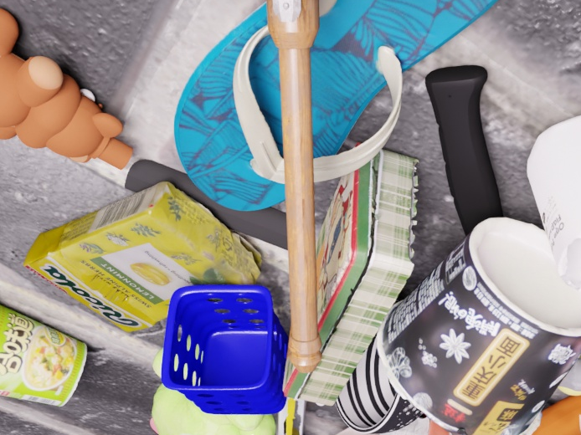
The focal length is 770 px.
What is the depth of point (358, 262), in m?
0.57
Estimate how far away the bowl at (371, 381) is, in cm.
67.8
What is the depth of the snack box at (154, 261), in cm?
65.1
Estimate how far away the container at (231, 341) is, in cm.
64.3
